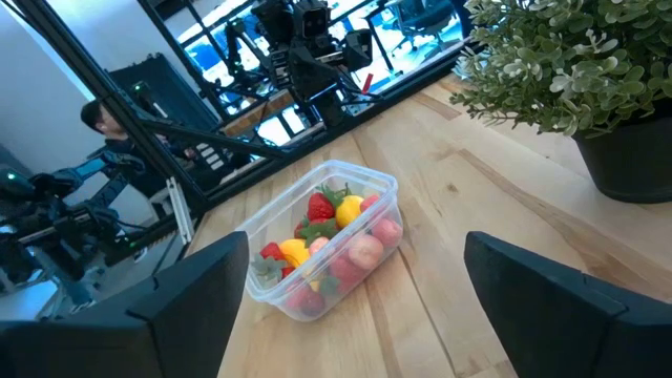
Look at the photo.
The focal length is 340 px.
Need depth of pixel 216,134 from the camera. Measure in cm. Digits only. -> 76.3
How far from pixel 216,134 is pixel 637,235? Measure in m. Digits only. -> 0.728
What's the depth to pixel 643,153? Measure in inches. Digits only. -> 8.7
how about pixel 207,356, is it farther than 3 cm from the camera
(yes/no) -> Yes.
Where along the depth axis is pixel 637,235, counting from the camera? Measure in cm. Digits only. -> 23.1
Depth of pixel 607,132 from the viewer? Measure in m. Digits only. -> 0.220
